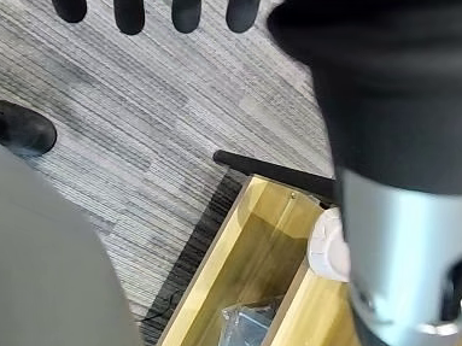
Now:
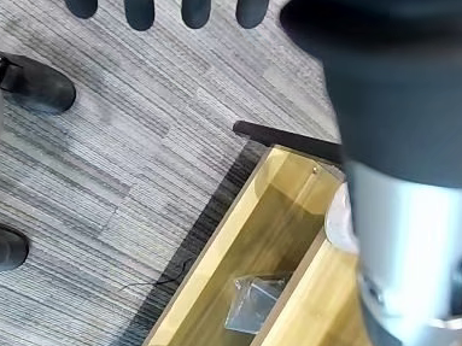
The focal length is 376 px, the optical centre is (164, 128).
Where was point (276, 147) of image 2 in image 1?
[255, 176]
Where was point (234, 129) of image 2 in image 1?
[214, 159]
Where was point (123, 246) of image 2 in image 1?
hidden
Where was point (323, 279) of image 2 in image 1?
[310, 308]
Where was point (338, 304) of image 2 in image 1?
[325, 331]
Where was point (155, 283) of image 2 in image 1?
[142, 320]
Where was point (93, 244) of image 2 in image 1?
hidden
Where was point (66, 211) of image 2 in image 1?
hidden
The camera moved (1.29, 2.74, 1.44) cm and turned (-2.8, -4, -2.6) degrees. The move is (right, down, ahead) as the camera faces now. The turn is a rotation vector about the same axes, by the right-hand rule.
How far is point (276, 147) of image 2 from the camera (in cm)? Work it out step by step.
Same point in image 1: (255, 176)
Lens distortion: small
Without the rotation = (255, 176) rotated by (2.8, 4, 2.6) degrees = (281, 163)
Parallax in y = 163 - 147 = 16 px
Pixels from centre = 163 - 128 = 35 px
Depth = (focal length × move down - pixels from centre × move ahead) / parallax = (376 × 2.74 - 35 × 1.44) / 16 = (1030.24 - 50.4) / 16 = 979.84 / 16 = 61.2 cm
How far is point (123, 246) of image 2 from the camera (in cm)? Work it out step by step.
Same point in image 1: hidden, so can't triangulate
Depth ≈ 67.1 cm
